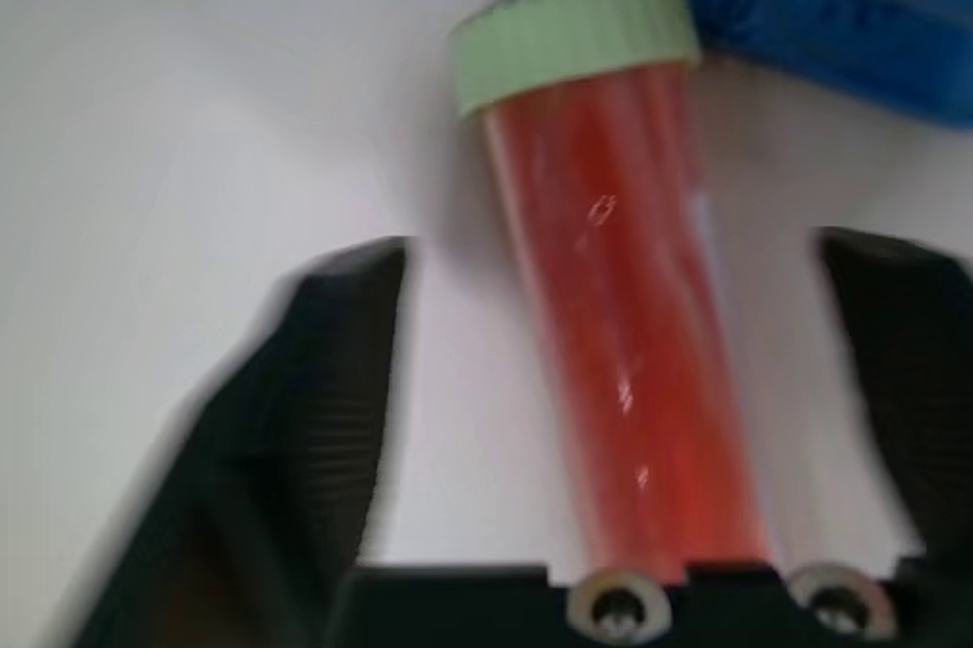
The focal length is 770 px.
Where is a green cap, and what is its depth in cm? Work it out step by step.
Position in the image: (590, 24)
Edges: (454, 60), (688, 8)
Size in the image = √((688 - 454)² + (60 - 8)²) = 240 px
True size ≈ 3.4 cm
Depth = focal length · true size / size in the image = 770 · 3.4 / 240 = 10.9 cm
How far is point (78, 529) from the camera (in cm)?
13.4
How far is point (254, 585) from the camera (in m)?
0.069
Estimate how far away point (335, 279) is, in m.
0.088
